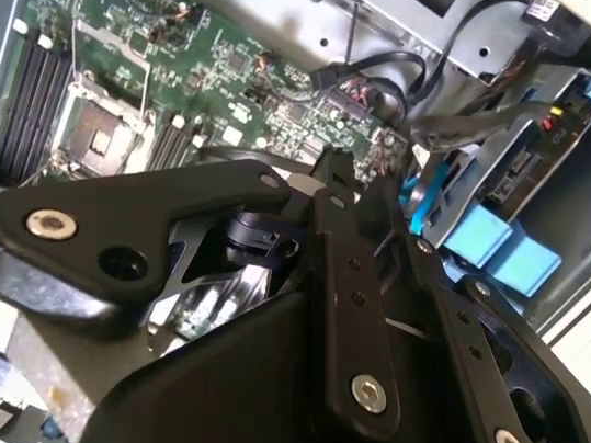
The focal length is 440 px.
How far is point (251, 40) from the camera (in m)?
0.324
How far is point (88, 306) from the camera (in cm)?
6.2
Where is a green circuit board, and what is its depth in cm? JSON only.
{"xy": [206, 78], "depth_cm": 33.7}
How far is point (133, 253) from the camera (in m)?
0.070
